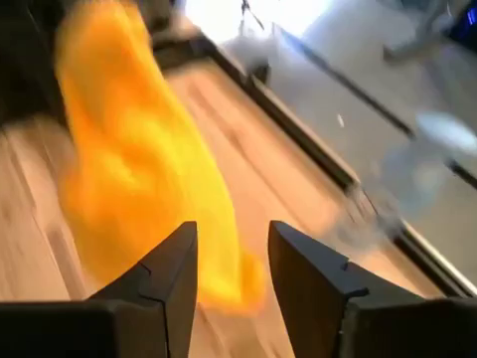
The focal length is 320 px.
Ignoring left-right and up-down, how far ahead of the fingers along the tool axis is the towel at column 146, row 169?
~2 inches
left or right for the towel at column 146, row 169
Left
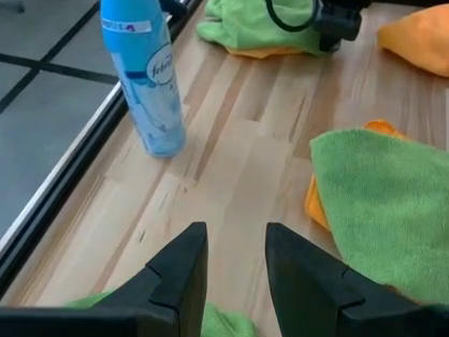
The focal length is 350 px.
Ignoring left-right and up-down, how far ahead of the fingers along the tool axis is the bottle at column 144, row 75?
~10 inches
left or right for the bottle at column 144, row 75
Left
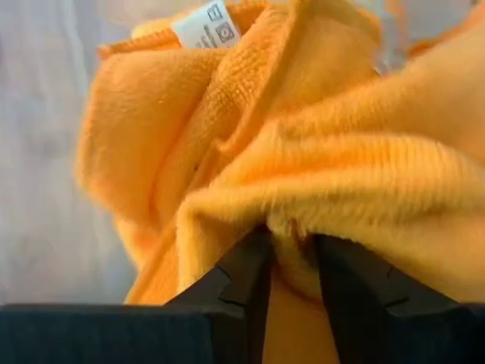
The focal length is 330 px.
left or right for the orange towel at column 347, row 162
Right
